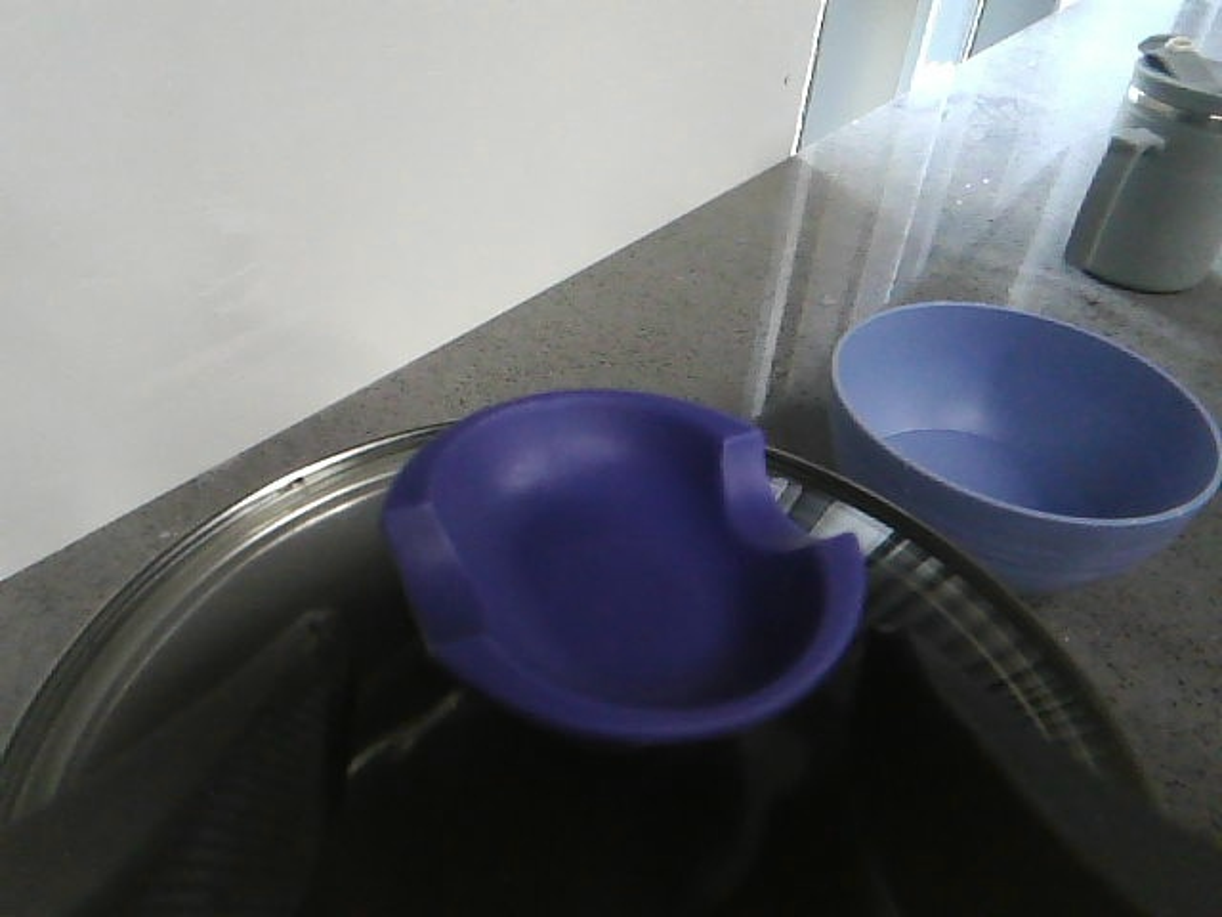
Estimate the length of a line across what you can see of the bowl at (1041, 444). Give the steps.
True span: about 14.9 cm
Opposite edges: (862, 325), (1173, 537)
Span in the image = sqrt((1173 - 862)^2 + (537 - 325)^2) = 376 px
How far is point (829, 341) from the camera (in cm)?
53.2
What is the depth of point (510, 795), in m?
0.148
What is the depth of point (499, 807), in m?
0.148
